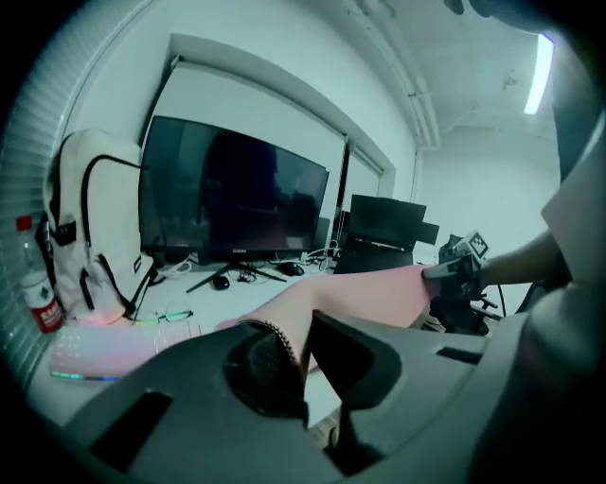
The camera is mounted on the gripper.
### Not the pixel distance, the real one: how far is the spot at column 397, row 151 from the spot at column 172, row 264? (in centimeters)
Roughly 229.2 centimeters in a straight line.

### Please tell me the depth of the spot at column 275, row 110 as seen from the camera. (in centimeters)
65.3 centimeters, roughly.

### What's the camera's distance to the spot at column 346, row 156? (in centimeters)
The depth is 117.2 centimeters.

